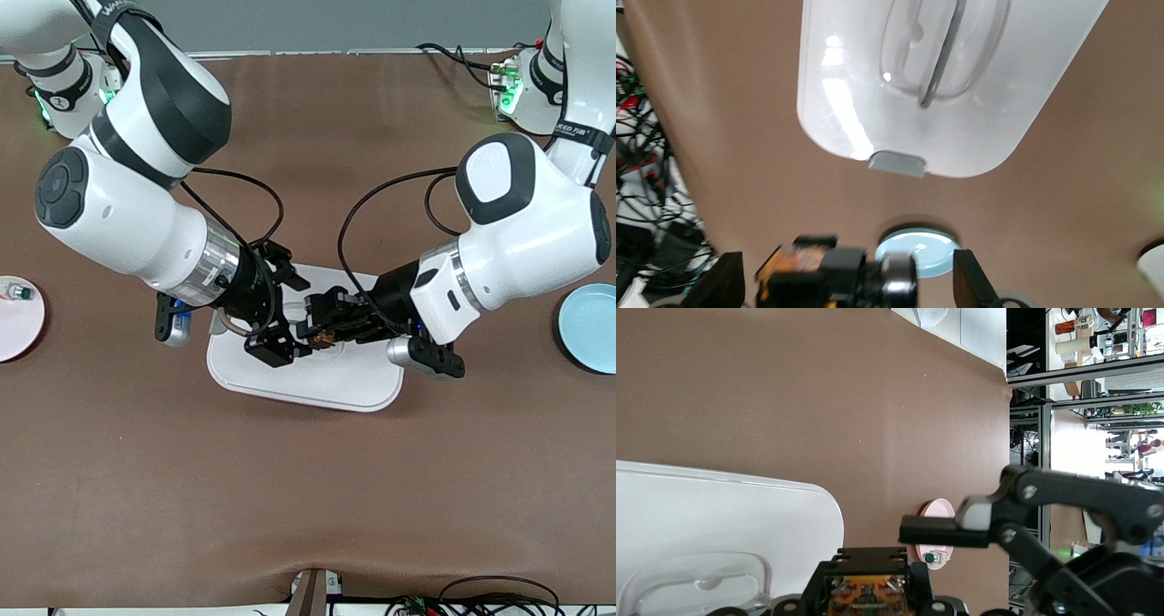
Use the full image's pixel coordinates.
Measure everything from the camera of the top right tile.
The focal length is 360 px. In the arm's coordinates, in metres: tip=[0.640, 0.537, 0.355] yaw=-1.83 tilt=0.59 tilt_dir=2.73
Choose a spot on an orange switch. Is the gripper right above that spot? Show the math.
Orange switch: at (842, 293)
Spot straight below the gripper: (878, 50)
Gap right in the image: about -0.007 m
Gap up in the image: about -0.056 m
Image right, in the arm's axes = (cos(yaw), sin(yaw)) = (cos(-1.83), sin(-1.83)) = (-0.256, -0.967)
Image up, in the arm's axes = (-sin(yaw), cos(yaw)) = (0.967, -0.256)
Move = gap right * image right + gap up * image up = -0.007 * (-0.256, -0.967) + (-0.056) * (0.967, -0.256) = (-0.052, 0.021) m
New position = tip + move = (0.640, 0.537) + (-0.052, 0.021) = (0.588, 0.558) m
Distance to move = sqrt((-0.052)^2 + 0.021^2) = 0.056 m
Lined up (within 0.02 m)? 0.056 >= 0.02, so no
